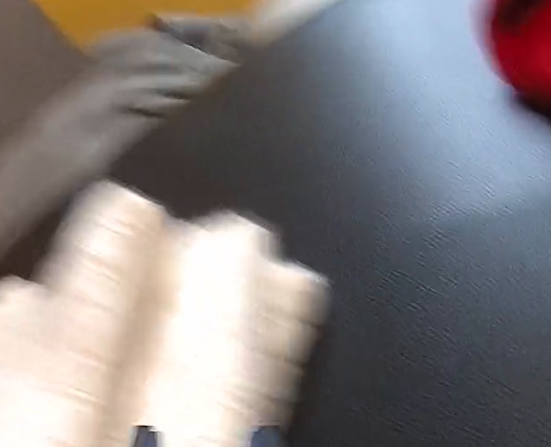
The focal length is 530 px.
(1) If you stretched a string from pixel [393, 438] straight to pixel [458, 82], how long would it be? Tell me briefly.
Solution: About 7.3 inches apart.
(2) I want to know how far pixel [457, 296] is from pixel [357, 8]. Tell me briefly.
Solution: approx 10.8 inches
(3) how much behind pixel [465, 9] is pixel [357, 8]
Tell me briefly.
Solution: Around 3.1 inches deeper.
